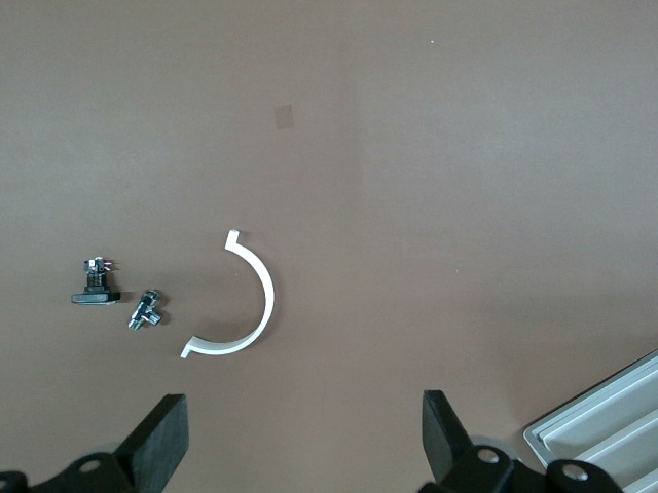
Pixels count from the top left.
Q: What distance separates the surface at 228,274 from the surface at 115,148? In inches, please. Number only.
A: 9.0
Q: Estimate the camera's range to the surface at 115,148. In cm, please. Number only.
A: 53.5
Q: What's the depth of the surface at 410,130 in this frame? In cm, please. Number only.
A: 52.6
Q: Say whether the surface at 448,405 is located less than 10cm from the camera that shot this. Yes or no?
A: no
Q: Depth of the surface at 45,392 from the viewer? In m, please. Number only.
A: 0.584
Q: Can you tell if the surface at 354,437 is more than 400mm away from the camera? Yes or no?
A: yes
